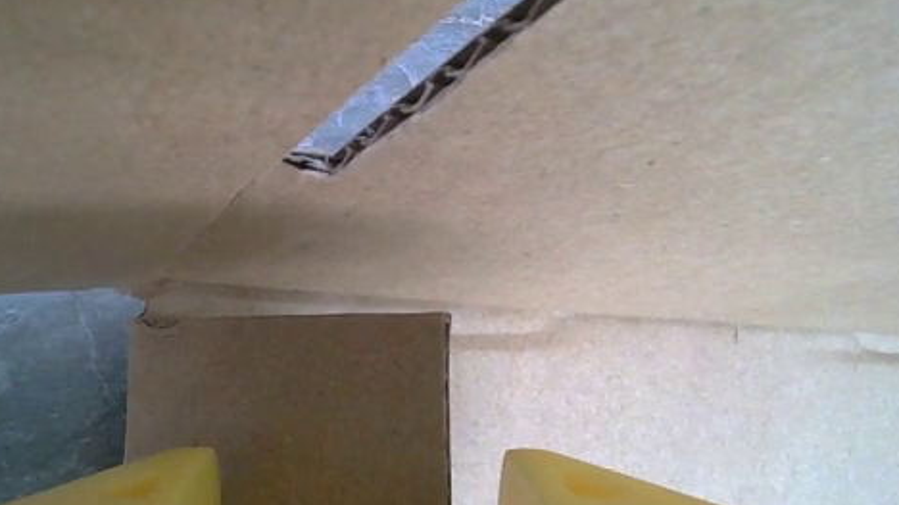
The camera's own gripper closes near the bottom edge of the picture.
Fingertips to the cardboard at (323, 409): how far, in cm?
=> Estimated at 1.3 centimetres.
